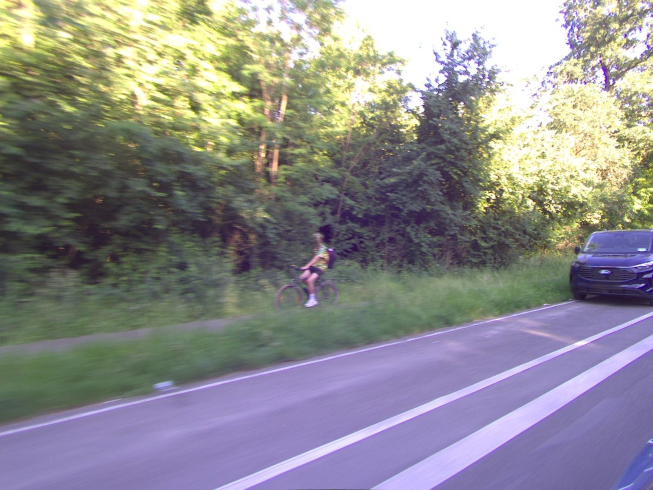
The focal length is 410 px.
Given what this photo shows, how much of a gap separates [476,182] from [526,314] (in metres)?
7.38

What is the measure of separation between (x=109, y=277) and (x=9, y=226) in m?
2.05

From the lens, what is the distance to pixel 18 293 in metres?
7.96

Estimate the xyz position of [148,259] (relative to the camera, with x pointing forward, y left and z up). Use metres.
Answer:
(9.54, 4.13, -0.32)

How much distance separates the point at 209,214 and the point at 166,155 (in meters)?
4.79

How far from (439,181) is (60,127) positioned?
12.9 meters

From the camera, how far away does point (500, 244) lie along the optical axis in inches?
768

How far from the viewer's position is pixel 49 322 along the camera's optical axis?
23.6 feet

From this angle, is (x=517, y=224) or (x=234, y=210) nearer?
(x=234, y=210)

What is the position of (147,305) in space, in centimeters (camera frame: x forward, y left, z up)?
(836, 365, -118)

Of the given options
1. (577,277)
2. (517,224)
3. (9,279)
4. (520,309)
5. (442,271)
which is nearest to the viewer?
(9,279)

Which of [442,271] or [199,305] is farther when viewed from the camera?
[442,271]

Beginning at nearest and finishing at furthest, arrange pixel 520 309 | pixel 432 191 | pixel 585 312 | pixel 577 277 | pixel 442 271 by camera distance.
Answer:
pixel 585 312
pixel 520 309
pixel 577 277
pixel 432 191
pixel 442 271

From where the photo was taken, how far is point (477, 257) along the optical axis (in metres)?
18.7

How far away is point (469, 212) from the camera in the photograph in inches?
563

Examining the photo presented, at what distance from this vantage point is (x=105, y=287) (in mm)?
9628

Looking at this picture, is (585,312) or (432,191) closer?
(585,312)

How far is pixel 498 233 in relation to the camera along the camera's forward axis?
19.0 meters

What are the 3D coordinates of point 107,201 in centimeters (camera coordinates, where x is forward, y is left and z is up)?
(820, 438, 85)

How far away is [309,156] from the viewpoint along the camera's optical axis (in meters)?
14.4

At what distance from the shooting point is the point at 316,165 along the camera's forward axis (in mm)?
15540

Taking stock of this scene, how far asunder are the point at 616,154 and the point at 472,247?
52.0 ft

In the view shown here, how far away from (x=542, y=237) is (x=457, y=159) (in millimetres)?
10991
